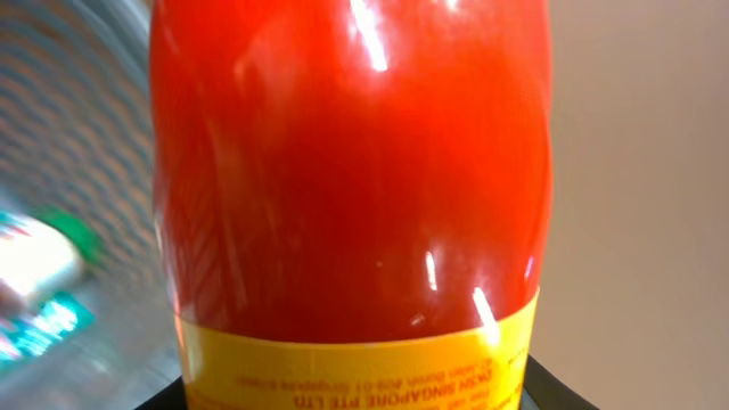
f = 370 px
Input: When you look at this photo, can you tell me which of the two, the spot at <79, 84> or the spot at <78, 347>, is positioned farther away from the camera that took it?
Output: spot at <78, 347>
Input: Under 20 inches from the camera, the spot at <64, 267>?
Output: Yes.
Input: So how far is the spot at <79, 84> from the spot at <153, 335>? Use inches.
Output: 11.9
